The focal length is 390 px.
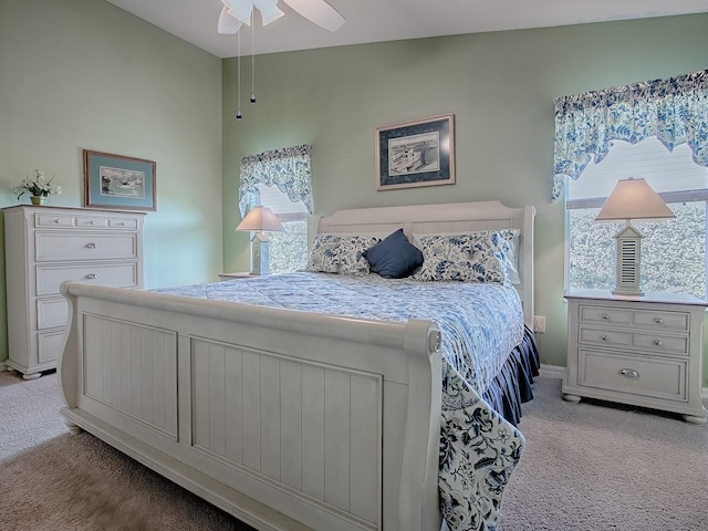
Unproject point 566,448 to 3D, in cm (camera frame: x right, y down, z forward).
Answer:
(105, 90, 191)

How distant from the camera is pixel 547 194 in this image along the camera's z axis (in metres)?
2.93

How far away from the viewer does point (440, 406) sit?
1.02 m

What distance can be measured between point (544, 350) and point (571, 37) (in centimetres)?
231

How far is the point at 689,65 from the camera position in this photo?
2.48m

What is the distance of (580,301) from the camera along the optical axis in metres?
2.43

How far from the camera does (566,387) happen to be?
249 cm

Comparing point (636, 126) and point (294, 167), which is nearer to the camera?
point (636, 126)

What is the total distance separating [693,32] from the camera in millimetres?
2459

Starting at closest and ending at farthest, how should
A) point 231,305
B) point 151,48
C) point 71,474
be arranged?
point 231,305
point 71,474
point 151,48

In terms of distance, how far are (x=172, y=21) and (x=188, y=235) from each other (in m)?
2.12

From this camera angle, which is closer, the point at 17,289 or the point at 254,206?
the point at 17,289

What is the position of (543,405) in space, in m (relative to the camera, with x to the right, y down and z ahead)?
(1.19, 0.88, 2.43)

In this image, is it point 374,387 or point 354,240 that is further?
point 354,240

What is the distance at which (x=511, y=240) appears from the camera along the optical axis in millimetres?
2836

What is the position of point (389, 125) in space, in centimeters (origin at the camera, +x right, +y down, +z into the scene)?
(33, -128, 356)

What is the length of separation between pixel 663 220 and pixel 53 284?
4.33m

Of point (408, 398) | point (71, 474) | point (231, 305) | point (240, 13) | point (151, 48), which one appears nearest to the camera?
point (408, 398)

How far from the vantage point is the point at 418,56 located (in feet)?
11.2

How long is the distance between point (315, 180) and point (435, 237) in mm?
1611

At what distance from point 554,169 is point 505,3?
3.86 feet

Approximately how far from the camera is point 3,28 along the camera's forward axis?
296 centimetres

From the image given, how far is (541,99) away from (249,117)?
3062 mm
